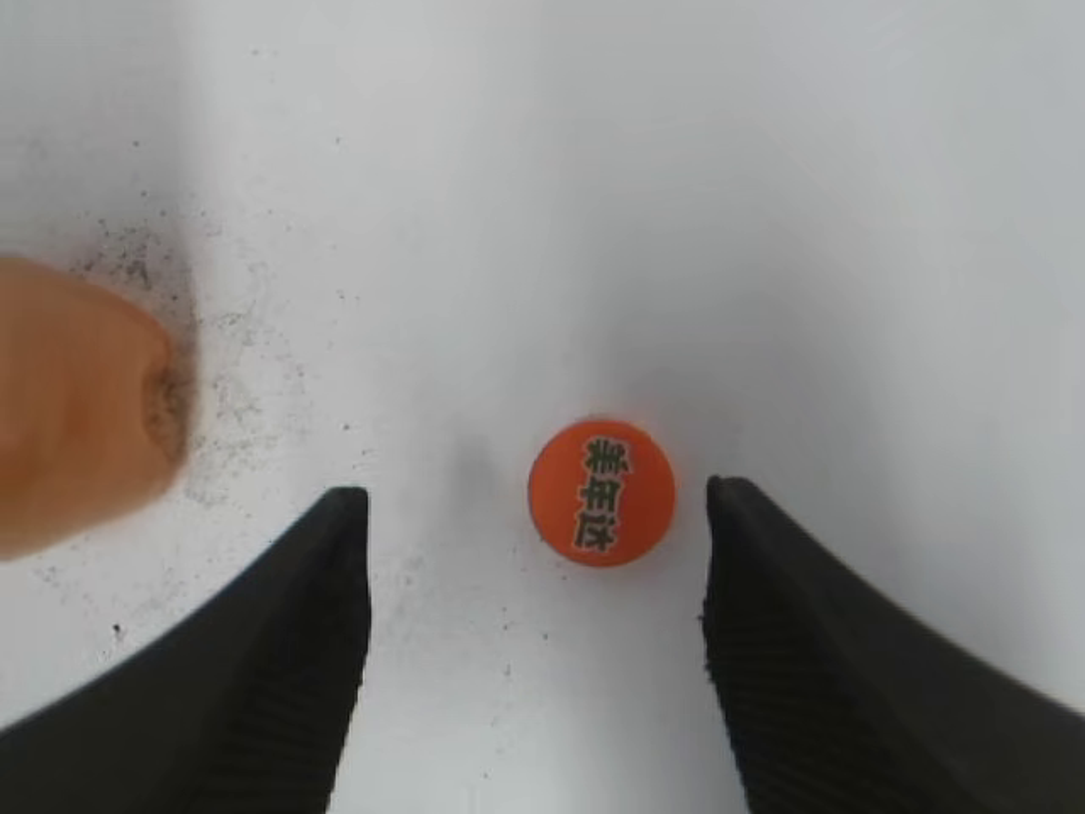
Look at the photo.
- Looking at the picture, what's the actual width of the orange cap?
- 2.7 centimeters.
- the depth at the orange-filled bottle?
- 15.0 centimeters.
